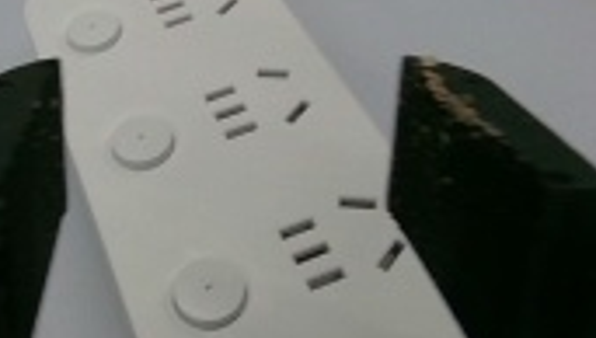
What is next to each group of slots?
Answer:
A round, raised white button is next to each group of slots.
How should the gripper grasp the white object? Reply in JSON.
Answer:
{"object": "white power strip", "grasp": "close the jaws on its two long sides", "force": "gentle but firm", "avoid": "pressing the round buttons or poking into the slots"}
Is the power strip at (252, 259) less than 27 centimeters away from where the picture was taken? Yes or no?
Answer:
yes
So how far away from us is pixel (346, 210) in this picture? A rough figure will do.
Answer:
approximately 16 centimeters
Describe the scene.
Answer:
A white power strip with slotted sockets and round raised buttons lies diagonally across a pale surface. Dark gripper jaws show at the left and right edges, and the right one has a worn, tan patch along its top edge.
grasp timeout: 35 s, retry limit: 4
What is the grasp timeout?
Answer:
35 s
